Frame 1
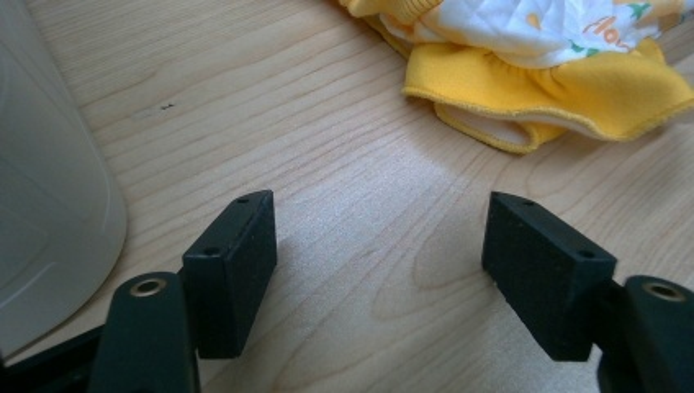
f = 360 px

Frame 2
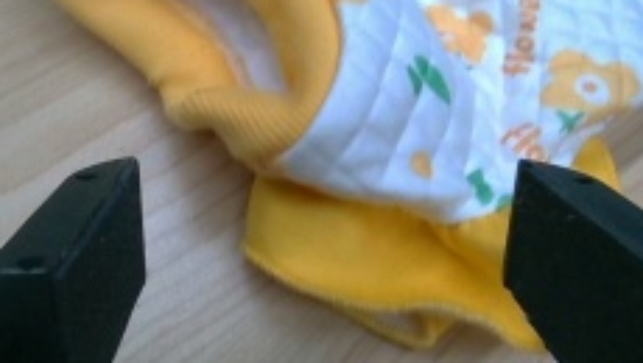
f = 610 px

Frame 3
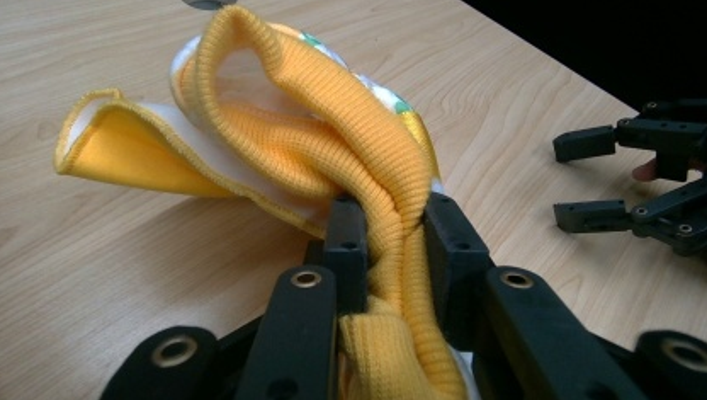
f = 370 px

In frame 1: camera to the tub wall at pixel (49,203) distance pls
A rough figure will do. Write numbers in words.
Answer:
Three inches.
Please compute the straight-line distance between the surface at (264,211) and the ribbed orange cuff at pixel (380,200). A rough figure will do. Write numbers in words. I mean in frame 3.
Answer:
Five inches.
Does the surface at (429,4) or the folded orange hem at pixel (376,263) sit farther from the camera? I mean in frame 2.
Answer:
The surface at (429,4).
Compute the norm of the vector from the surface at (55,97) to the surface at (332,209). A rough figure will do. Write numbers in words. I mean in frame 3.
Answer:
Ten inches.
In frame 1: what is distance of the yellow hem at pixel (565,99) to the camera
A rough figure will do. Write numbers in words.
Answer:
Five inches.
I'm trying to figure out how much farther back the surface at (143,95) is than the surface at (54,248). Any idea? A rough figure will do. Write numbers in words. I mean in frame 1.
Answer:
Two inches.
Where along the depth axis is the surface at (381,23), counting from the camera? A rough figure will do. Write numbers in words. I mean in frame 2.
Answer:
Six inches.
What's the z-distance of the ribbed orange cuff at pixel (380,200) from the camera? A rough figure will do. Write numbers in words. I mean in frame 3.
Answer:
Four inches.
